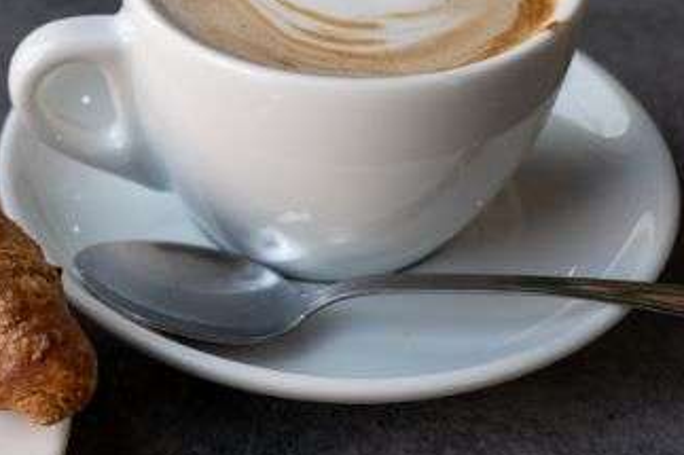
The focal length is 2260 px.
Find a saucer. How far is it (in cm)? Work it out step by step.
Position in the image: (416, 333)
Edge pixels: (66, 276), (670, 244)
Span in the image = √((670 − 66)² + (276 − 244)²) = 605 px
Actual span ≈ 12.7 cm
Depth = focal length × actual span / span in the image = 2260 × 12.7 / 605 = 47.4 cm
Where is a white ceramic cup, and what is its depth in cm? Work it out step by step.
Position in the image: (299, 123)
Edge pixels: (20, 115), (541, 128)
Span in the image = √((541 − 20)² + (128 − 115)²) = 521 px
Actual span ≈ 10.4 cm
Depth = focal length × actual span / span in the image = 2260 × 10.4 / 521 = 45.1 cm
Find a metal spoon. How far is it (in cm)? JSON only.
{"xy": [289, 305], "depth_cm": 46.0}
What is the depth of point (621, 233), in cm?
47.2
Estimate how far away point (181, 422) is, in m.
0.457
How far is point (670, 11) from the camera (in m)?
0.581
